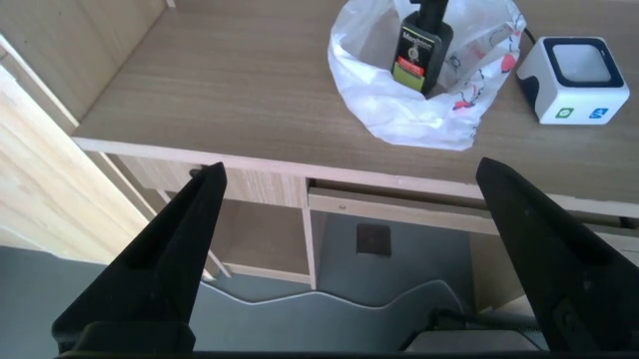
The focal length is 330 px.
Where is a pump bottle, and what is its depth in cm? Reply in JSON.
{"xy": [420, 50], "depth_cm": 43.1}
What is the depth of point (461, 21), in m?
0.528
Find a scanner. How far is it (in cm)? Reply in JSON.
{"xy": [574, 81], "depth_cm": 42.7}
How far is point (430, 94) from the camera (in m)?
0.480
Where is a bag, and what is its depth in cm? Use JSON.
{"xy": [400, 101], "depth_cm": 38.3}
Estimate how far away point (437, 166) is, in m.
0.421
